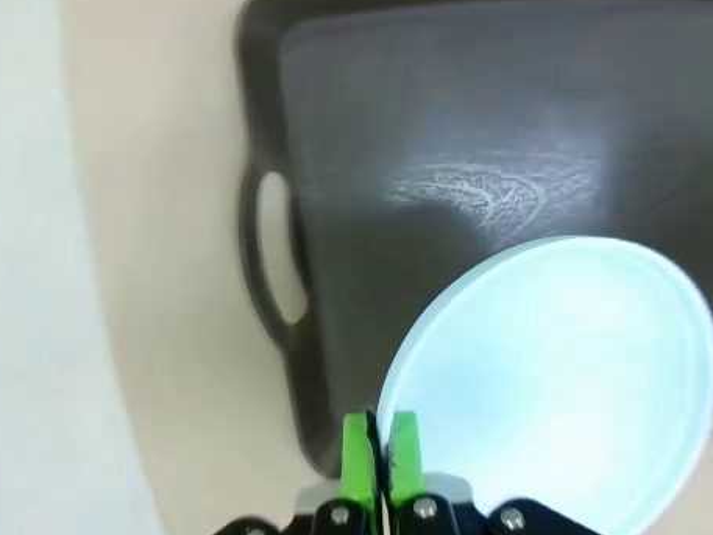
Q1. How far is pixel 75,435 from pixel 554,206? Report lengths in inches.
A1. 14

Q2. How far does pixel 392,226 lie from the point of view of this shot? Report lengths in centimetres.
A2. 33

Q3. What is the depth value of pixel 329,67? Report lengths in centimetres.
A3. 31

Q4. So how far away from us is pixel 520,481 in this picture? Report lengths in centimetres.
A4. 17

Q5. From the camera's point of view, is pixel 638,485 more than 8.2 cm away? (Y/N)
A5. Y

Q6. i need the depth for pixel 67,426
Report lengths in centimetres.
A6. 33

